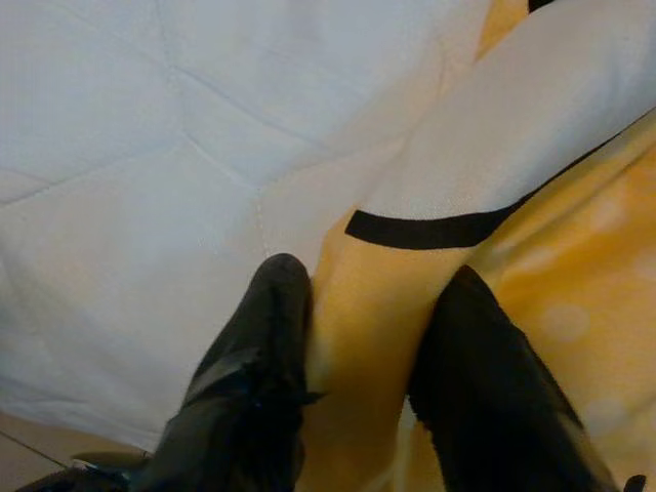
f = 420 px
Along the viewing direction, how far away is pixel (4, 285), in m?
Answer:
Estimated at 0.153 m.
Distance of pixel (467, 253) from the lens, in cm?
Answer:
It's 6.9 cm away.
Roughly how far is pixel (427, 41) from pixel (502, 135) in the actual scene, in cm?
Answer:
approx 9.4 cm
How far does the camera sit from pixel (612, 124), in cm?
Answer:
It's roughly 7.7 cm from the lens.
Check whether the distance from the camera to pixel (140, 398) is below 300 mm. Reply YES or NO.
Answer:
YES
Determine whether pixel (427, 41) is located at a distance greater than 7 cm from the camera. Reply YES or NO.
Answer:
YES
